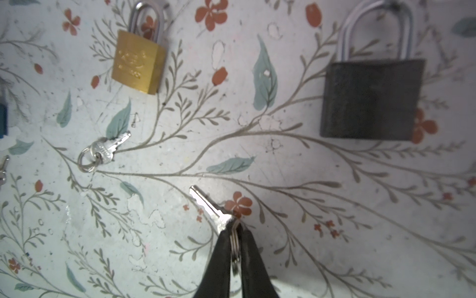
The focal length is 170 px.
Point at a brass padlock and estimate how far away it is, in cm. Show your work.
Pixel: (139, 58)
Edges: (117, 41), (165, 49)
Size in the image = √((165 - 117)² + (49 - 41)²) = 49 px
True size ≈ 2.5 cm
Distance from the camera = focal length · true size / size in the image = 170 · 2.5 / 49 = 8.7 cm
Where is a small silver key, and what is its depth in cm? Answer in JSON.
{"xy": [103, 149], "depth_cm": 11.1}
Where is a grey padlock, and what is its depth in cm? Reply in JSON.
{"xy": [371, 89], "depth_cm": 6.4}
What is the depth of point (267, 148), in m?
0.087
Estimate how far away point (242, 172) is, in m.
0.092
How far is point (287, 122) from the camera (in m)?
0.083
